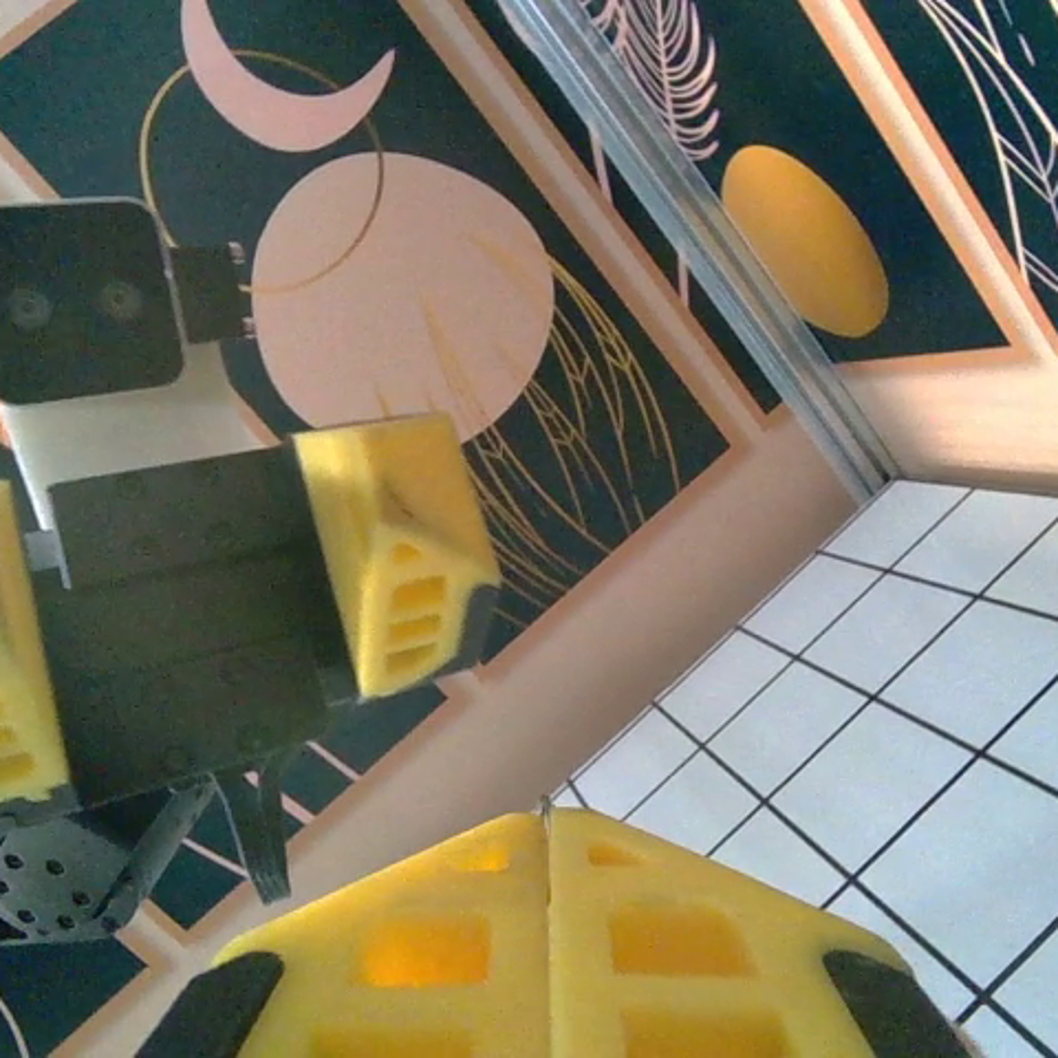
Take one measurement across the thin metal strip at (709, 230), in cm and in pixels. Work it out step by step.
Real size ≈ 4.6 cm
Opposite edges: (681, 251), (726, 219)
Apparent size = √((726 - 681)² + (251 - 219)²) = 55 px
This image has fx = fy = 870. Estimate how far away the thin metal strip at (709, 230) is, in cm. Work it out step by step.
Distance = focal length · real size / apparent size = 870 · 4.6 / 55 = 72.8 cm
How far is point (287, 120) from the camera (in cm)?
69.7
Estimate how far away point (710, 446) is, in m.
0.810
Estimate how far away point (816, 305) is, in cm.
74.3
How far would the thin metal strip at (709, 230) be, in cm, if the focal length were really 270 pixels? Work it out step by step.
Distance = focal length · real size / apparent size = 270 · 4.6 / 55 = 22.6 cm
